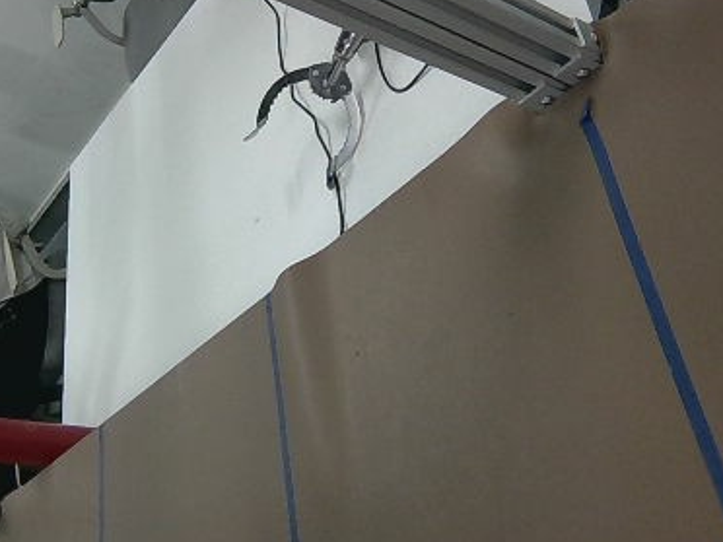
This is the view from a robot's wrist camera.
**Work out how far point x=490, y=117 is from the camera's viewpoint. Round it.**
27 in

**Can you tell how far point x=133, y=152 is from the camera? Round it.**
60 in

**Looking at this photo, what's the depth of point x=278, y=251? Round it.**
43 in

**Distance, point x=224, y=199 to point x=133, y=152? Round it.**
15 in

